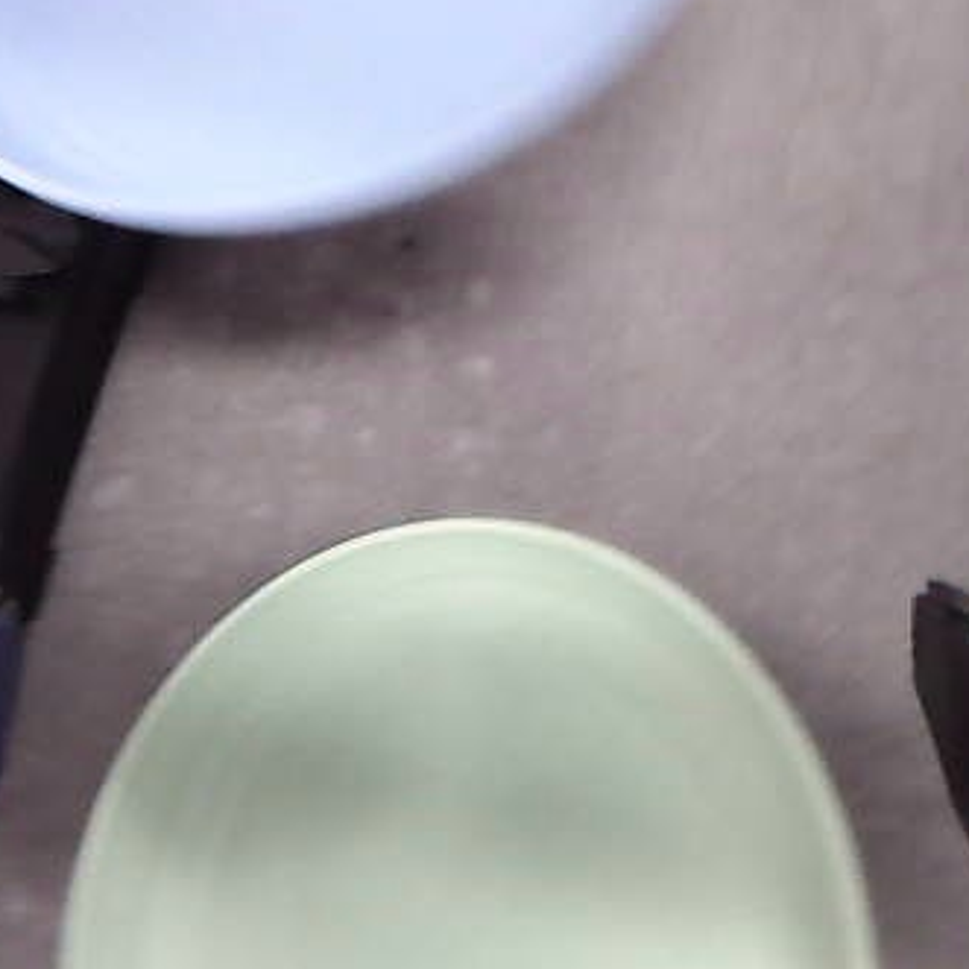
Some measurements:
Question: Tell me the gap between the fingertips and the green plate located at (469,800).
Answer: 219 millimeters

